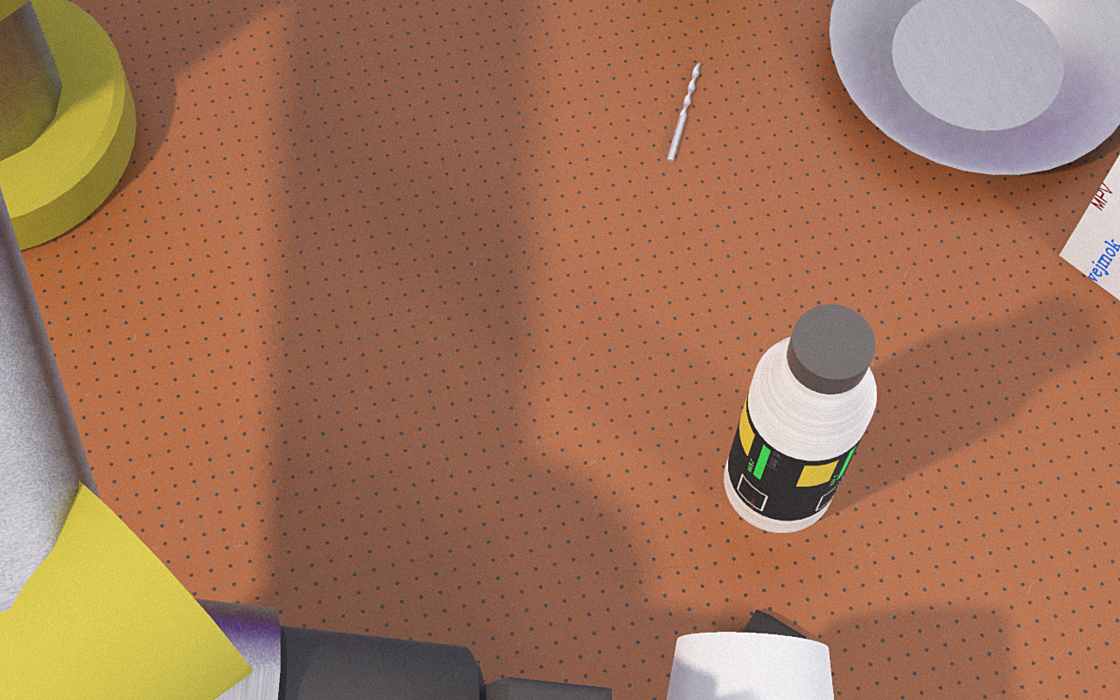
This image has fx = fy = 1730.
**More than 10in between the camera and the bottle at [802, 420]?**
yep

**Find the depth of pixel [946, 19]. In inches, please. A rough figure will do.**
Looks like 33in.

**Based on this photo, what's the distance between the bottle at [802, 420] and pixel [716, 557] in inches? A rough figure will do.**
Somewhere around 4in.

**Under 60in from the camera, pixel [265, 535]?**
yep

